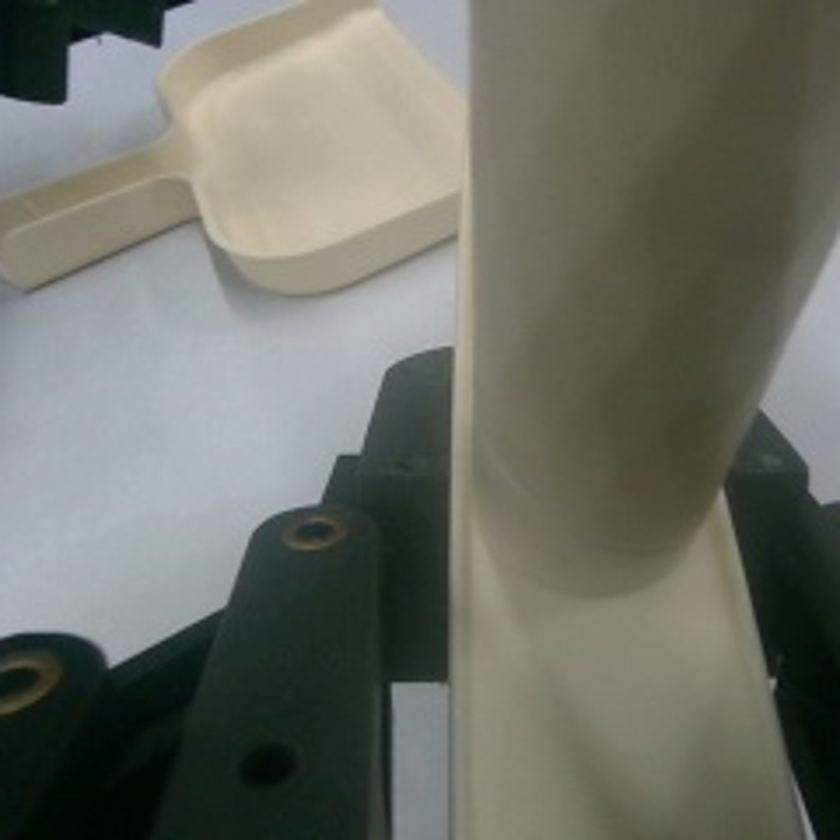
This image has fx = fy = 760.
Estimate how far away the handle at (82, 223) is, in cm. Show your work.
True span ≈ 3.0 cm
Edge pixels: (63, 180), (97, 257)
Span in the image = √((97 − 63)² + (257 − 180)²) = 84 px
Depth = focal length × true span / span in the image = 760 × 3.0 / 84 = 27.1 cm
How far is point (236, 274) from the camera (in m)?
0.249
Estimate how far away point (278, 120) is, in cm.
30.5
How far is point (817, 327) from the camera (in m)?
0.193
